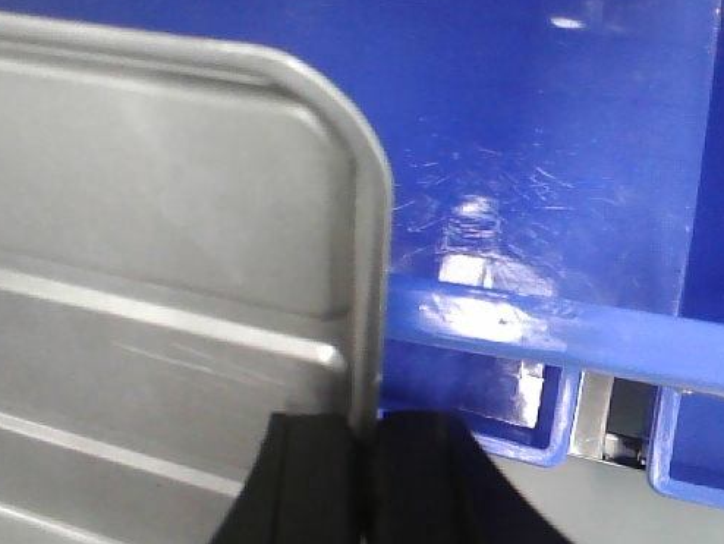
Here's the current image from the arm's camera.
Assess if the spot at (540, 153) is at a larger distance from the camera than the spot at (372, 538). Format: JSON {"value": true}
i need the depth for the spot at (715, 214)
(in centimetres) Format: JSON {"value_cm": 34}
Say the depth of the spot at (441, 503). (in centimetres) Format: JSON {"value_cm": 9}
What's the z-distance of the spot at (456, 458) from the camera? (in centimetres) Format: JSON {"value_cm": 10}
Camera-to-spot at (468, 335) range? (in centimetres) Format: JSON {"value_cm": 19}
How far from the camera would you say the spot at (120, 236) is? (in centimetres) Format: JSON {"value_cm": 12}
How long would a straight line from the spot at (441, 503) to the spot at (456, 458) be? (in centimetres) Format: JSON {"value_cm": 1}
